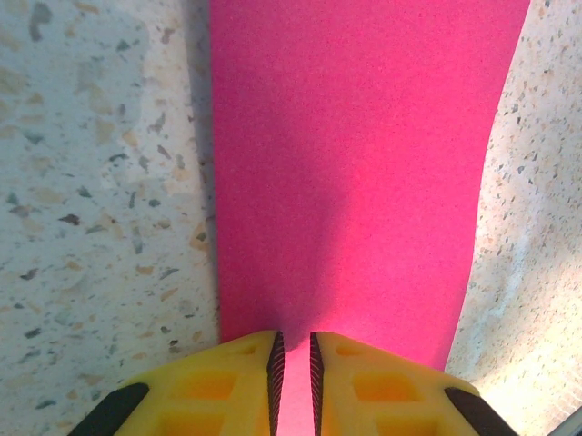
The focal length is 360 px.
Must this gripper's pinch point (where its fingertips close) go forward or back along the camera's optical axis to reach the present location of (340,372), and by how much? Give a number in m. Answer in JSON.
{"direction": "back", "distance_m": 0.026}

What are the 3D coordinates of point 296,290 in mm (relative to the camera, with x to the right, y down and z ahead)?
(2, 19, 92)

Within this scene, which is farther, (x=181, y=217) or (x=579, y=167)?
(x=579, y=167)

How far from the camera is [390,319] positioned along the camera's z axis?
0.118 m

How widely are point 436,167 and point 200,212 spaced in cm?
7.2

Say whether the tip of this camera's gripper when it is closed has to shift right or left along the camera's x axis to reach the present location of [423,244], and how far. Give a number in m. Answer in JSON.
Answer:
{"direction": "right", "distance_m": 0.042}

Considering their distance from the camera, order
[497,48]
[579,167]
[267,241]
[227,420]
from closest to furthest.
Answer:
[227,420] → [267,241] → [497,48] → [579,167]

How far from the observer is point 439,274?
12.5 centimetres

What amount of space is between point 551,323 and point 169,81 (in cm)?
25.2

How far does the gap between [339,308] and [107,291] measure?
2.46 inches

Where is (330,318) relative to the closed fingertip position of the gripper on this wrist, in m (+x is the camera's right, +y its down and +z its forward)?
(0.010, -0.005, 0.009)

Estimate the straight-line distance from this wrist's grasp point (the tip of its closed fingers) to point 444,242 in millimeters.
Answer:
63

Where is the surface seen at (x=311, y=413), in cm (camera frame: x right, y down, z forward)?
(0.7, 6.3, 11.2)

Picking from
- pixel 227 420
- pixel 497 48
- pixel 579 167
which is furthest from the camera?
pixel 579 167

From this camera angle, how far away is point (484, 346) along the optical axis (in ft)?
0.552

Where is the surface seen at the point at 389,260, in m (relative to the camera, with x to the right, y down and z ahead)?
(0.030, 0.013, 0.108)

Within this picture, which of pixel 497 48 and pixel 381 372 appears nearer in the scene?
pixel 381 372

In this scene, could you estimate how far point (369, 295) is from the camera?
0.108 metres

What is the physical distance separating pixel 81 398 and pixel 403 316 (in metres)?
0.096

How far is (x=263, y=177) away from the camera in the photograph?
0.076 metres

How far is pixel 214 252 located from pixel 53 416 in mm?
43

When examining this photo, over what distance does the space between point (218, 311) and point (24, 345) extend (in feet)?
0.117

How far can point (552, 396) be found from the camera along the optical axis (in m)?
0.269

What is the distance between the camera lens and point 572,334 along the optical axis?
9.59 inches

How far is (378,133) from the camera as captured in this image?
0.295 ft

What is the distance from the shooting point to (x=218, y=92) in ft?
0.213

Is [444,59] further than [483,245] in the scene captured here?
No
